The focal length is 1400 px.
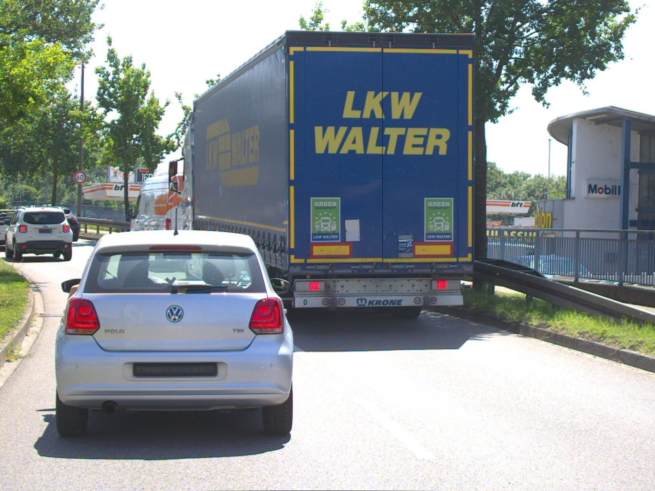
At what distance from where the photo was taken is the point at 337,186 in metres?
18.5

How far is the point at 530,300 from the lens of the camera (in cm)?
2228

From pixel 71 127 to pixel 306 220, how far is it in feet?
175

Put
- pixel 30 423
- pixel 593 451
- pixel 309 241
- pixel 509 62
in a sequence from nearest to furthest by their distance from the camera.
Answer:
pixel 593 451 < pixel 30 423 < pixel 309 241 < pixel 509 62

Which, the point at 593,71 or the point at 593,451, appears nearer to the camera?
the point at 593,451

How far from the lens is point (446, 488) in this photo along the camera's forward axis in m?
8.11

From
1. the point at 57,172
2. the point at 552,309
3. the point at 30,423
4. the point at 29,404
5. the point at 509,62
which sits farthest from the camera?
the point at 57,172

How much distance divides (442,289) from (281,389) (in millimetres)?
9912

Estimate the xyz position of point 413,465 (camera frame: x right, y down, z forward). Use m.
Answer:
(0.55, 1.40, 9.01)

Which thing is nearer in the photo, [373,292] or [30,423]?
[30,423]

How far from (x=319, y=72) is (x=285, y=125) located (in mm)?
1600

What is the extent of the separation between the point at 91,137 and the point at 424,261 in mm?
52966

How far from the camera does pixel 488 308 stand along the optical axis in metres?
21.2

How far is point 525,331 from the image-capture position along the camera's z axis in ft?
62.8

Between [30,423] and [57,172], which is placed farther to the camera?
[57,172]

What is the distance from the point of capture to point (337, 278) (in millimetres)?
18970

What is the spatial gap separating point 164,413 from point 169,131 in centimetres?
5131

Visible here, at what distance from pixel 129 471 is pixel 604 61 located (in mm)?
16017

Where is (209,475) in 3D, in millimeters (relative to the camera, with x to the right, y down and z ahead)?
(-713, 1382, 8489)

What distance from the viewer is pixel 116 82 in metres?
58.3

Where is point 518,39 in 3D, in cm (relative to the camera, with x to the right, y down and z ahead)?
(320, -342, 2349)

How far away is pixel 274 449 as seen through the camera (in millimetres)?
9525

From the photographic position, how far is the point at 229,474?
8517 millimetres
